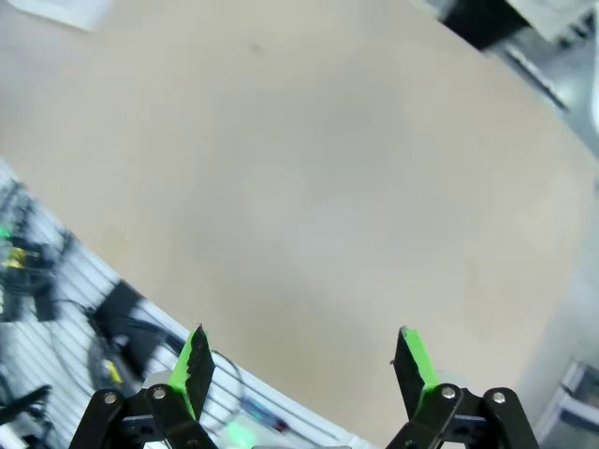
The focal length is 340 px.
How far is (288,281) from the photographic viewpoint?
16.20 inches

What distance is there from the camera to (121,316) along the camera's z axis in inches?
20.58

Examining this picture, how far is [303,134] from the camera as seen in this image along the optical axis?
1.385 feet

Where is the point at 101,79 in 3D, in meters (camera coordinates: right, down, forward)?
(-0.297, -0.234, 0.406)

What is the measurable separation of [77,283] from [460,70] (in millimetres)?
749

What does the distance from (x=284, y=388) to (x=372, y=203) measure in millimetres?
262

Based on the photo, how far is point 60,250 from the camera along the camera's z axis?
0.52m

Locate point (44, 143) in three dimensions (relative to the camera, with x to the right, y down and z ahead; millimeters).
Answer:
(-390, -142, 397)

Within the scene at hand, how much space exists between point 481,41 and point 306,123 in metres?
0.71

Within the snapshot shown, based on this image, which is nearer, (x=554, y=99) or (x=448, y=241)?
(x=448, y=241)

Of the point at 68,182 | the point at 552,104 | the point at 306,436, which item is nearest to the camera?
the point at 68,182

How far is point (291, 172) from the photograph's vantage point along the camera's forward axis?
0.42 metres

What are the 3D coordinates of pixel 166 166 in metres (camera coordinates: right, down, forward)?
(-0.175, -0.092, 0.409)

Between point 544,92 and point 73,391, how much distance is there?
2148mm

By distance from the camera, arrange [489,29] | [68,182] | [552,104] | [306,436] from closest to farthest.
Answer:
[68,182] → [306,436] → [489,29] → [552,104]

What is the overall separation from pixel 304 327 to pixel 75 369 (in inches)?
18.82

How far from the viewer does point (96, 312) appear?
0.52 metres

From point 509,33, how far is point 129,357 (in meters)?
1.14

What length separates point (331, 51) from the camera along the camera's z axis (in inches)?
16.94

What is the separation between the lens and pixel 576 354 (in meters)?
1.14

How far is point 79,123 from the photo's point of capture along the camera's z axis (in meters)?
0.40

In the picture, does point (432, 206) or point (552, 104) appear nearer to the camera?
point (432, 206)

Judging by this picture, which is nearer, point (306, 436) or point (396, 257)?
point (396, 257)
